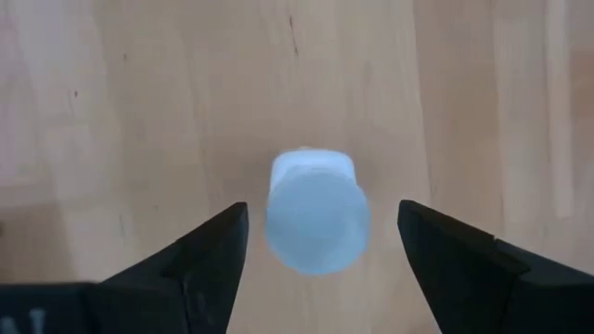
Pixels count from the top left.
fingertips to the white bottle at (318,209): 0.5 centimeters
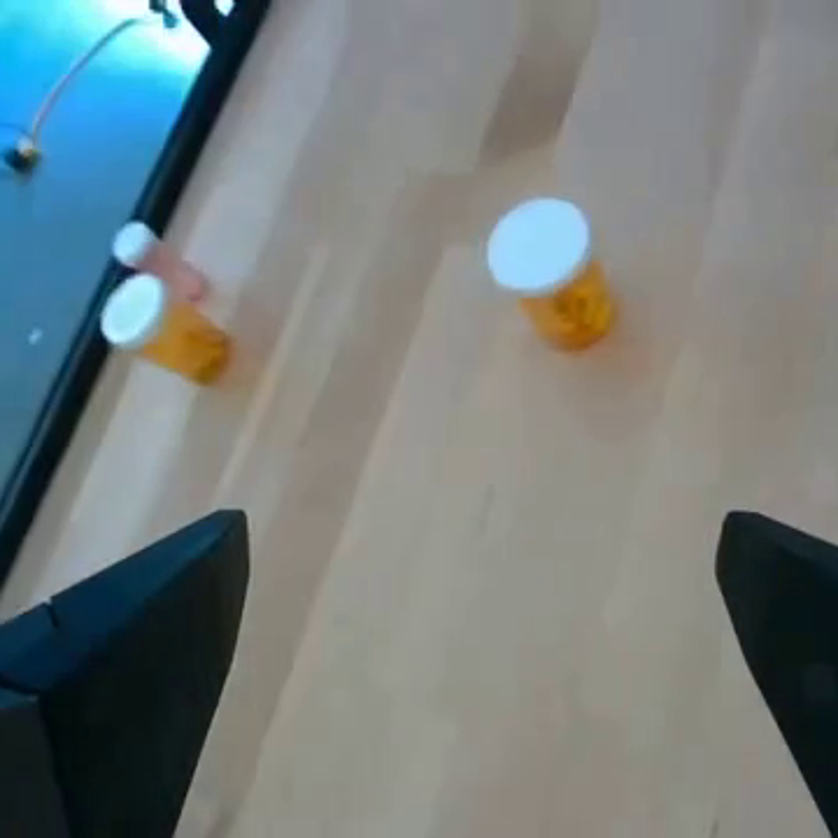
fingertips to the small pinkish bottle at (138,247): 41.4 centimeters
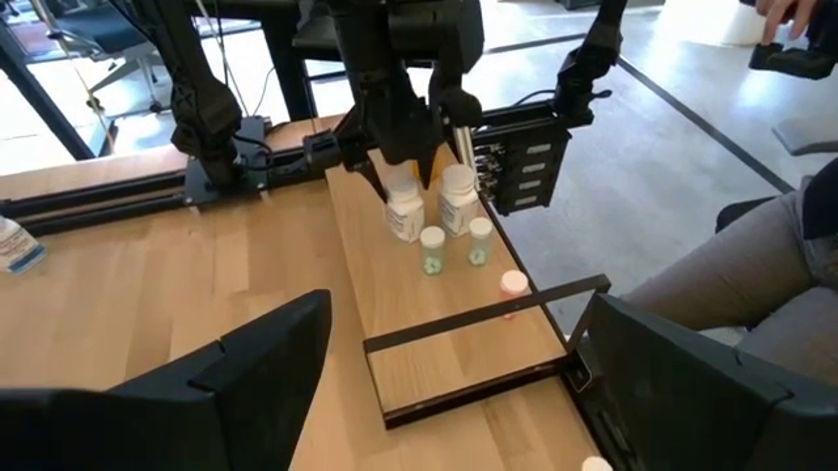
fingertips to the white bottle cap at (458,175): 40.1 centimeters
